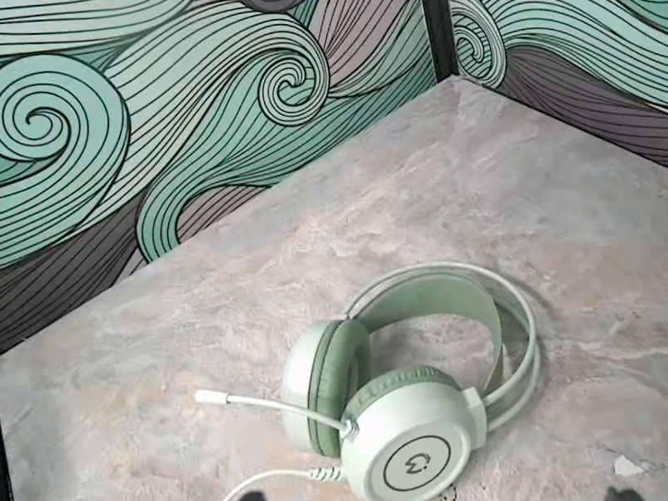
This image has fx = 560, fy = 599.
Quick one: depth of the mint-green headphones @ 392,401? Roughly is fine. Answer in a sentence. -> Looking through the camera, the mint-green headphones @ 392,401 is about 40cm away.
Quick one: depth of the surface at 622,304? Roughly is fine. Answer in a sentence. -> Looking through the camera, the surface at 622,304 is about 50cm away.
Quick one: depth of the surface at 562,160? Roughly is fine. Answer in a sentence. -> Looking through the camera, the surface at 562,160 is about 66cm away.
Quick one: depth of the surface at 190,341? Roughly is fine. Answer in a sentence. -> Looking through the camera, the surface at 190,341 is about 65cm away.
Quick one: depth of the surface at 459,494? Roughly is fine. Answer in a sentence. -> Looking through the camera, the surface at 459,494 is about 44cm away.
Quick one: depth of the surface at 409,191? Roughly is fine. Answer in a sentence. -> Looking through the camera, the surface at 409,191 is about 71cm away.
